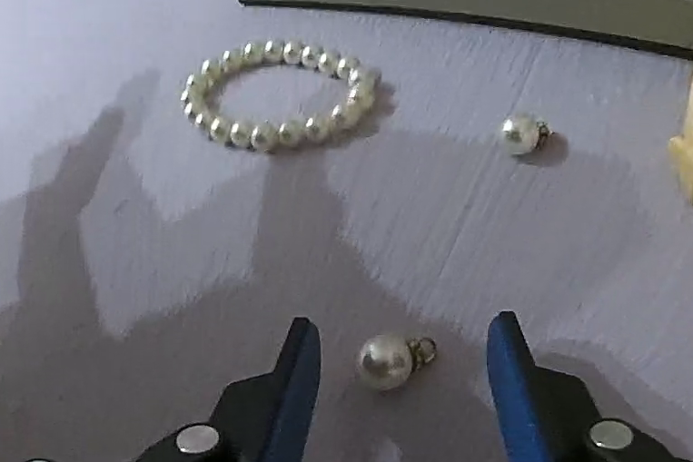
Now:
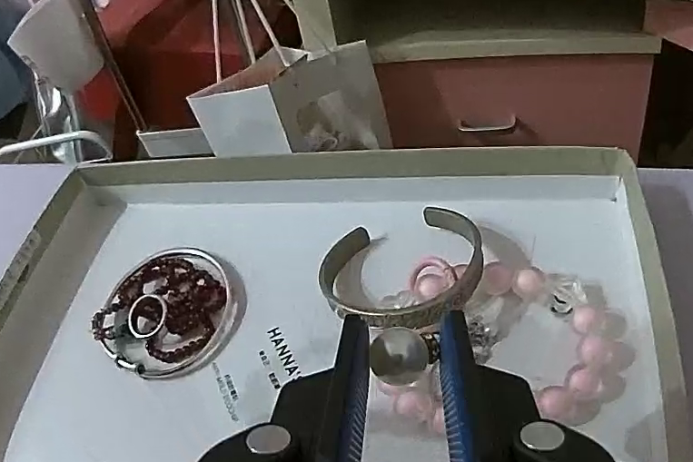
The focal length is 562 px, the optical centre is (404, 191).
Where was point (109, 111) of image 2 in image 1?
out of view
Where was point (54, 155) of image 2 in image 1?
out of view
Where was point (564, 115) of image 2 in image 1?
out of view
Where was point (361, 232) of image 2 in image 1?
out of view
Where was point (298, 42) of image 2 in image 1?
out of view
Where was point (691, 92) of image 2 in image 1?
out of view
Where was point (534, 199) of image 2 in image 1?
out of view
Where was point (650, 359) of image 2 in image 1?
out of view
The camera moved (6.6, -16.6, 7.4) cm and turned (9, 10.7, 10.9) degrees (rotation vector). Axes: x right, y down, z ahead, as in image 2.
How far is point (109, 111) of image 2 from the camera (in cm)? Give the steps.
Same point in image 1: out of view, so can't triangulate
Depth by eye ≈ 66.2 cm
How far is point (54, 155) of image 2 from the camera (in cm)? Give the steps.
Same point in image 1: out of view, so can't triangulate
Depth by eye ≈ 75.1 cm
